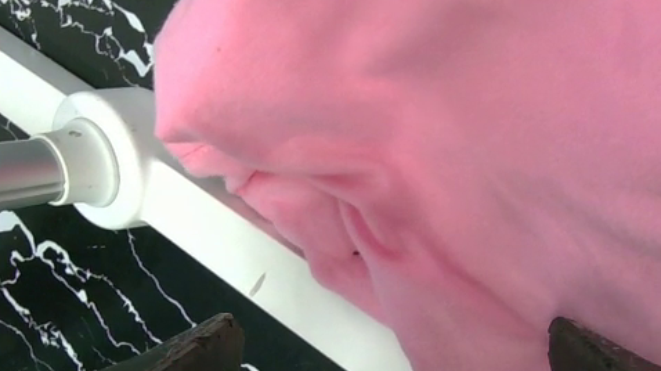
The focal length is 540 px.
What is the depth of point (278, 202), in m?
0.163
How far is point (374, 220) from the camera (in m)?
0.156
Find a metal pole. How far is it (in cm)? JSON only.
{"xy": [10, 173], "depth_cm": 18.4}
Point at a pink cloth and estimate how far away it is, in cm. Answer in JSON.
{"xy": [548, 121], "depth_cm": 12.5}
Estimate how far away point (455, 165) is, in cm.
14.3
